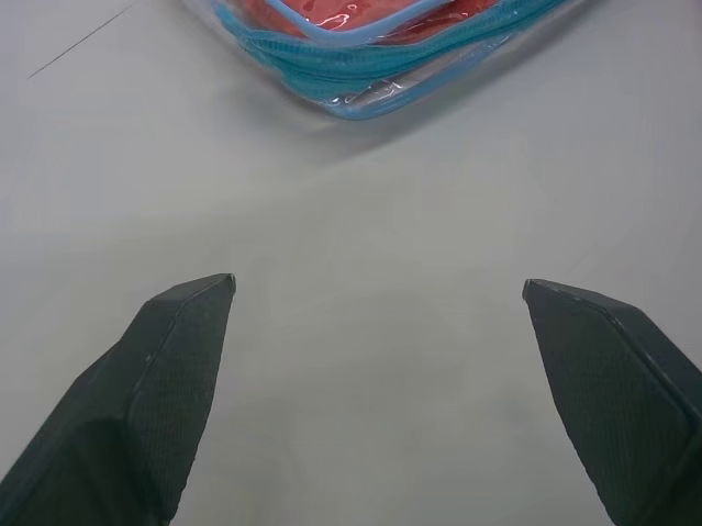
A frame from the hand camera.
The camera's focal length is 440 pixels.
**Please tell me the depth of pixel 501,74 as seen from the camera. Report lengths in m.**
0.197 meters

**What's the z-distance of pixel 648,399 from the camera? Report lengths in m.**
0.061 meters

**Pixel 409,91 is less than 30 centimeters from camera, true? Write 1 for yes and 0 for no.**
1

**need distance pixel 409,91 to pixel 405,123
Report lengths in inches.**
0.5 inches

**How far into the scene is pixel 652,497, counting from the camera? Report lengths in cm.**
6.0 centimeters

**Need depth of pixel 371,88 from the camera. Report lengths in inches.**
7.2 inches

